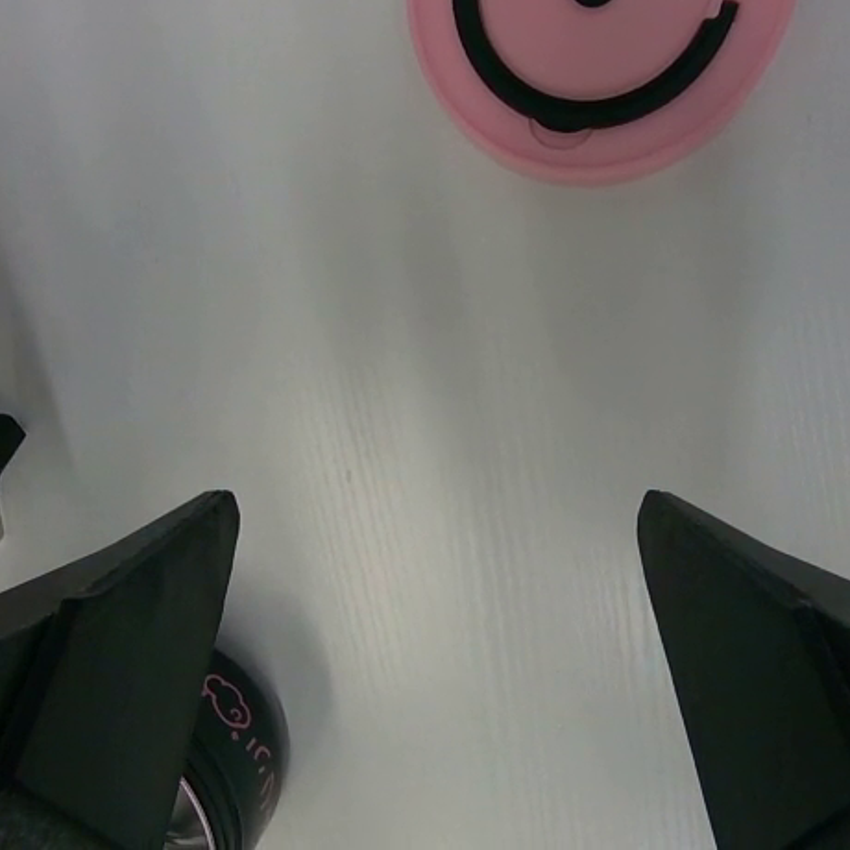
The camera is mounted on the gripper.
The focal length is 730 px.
> left or right of the jaws: the pink lid at [590, 72]
Reply in plain English.
Should be right.
> how far forward must the claw go to be level with the pink lid at [590, 72]
Reply in plain English.
Looks like 15 cm.
